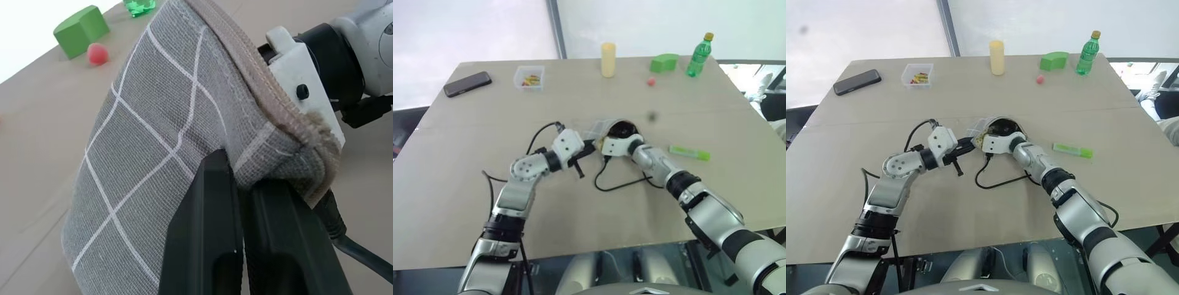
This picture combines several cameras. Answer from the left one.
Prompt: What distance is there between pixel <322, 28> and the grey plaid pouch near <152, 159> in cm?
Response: 11.7 cm

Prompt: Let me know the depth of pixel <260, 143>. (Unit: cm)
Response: 6.7 cm

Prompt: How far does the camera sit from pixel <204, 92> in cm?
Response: 10.2 cm

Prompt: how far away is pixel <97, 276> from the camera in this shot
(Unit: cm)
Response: 12.7 cm

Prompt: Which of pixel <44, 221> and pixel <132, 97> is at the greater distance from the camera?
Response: pixel <44, 221>

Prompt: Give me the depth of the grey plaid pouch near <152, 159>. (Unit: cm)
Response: 11.9 cm

